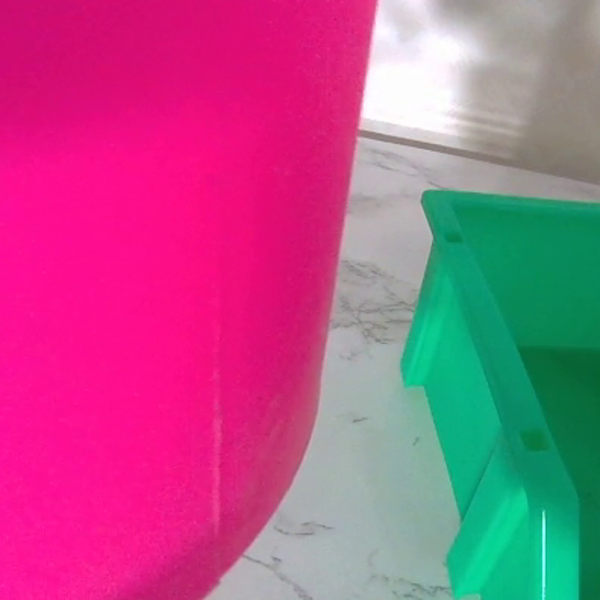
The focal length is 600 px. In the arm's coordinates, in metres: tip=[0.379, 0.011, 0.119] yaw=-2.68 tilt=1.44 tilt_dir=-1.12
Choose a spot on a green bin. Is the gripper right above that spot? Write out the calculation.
Green bin: pixel (591, 387)
Spot straight below the gripper: below the picture
Offset right in the picture ≈ 0.120 m
Offset up in the picture ≈ 0.138 m
Picture right, in the arm's axes = (cos(yaw), sin(yaw)) = (cos(-2.68), sin(-2.68)) = (-0.895, -0.445)
Picture up, in the arm's axes = (-sin(yaw), cos(yaw)) = (0.445, -0.895)
Move = offset right × picture right + offset up × picture up = 0.120 × (-0.895, -0.445) + 0.138 × (0.445, -0.895) = (-0.046, -0.177) m
Goal = tip + move = (0.379, 0.011) + (-0.046, -0.177) = (0.333, -0.166) m
Distance to move = √((-0.046)² + (-0.177)²) = 0.183 m
Lined up (within 0.02 m)? 0.183 ≥ 0.02, so no
